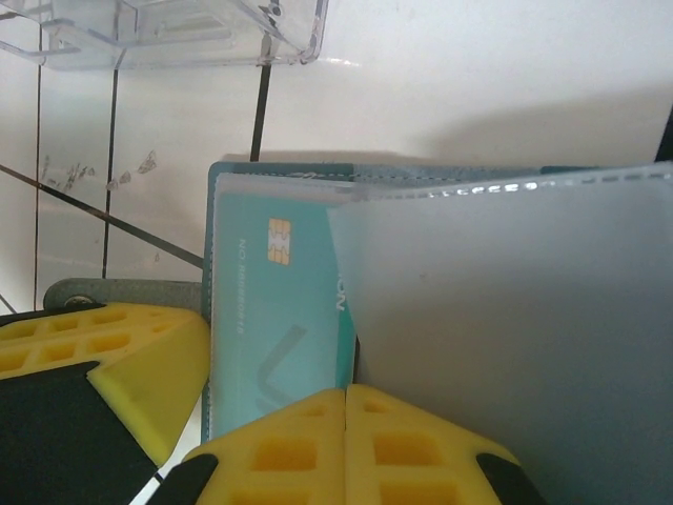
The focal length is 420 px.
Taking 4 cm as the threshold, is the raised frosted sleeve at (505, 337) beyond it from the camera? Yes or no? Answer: Yes
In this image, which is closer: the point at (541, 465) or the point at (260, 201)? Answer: The point at (541, 465)
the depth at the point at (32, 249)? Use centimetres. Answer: Approximately 26.6 cm
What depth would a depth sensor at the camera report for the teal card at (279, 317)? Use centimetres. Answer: Approximately 10.6 cm
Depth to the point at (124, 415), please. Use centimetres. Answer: Approximately 10.4 cm
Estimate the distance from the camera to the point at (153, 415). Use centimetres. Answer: Approximately 10.9 cm
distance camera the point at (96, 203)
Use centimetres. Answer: Approximately 20.1 cm
